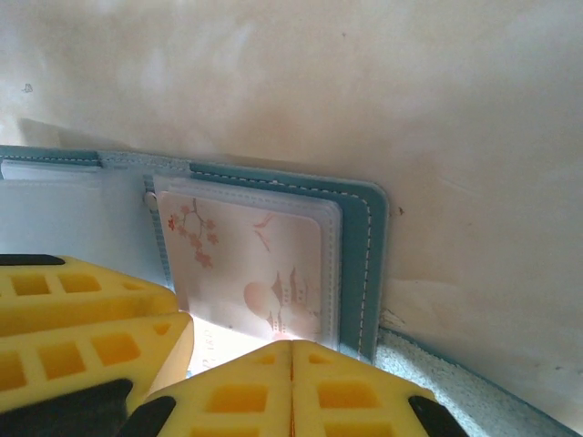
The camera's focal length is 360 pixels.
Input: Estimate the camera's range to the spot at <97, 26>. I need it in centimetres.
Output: That's 10.6 cm.
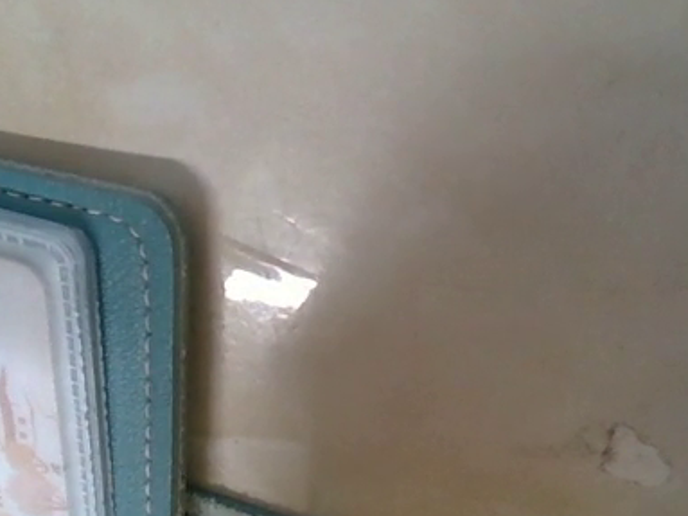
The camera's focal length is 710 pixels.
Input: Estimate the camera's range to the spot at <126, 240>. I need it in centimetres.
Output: That's 7.6 cm.
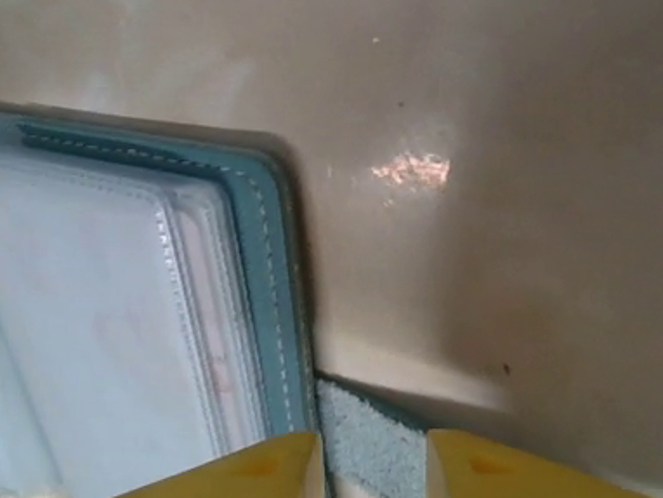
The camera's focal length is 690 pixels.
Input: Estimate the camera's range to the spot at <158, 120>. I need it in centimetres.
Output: That's 10.9 cm.
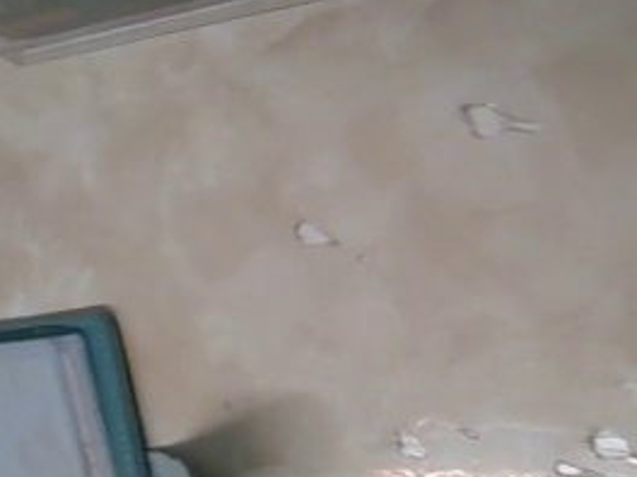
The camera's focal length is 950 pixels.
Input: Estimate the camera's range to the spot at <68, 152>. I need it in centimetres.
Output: That's 26.3 cm.
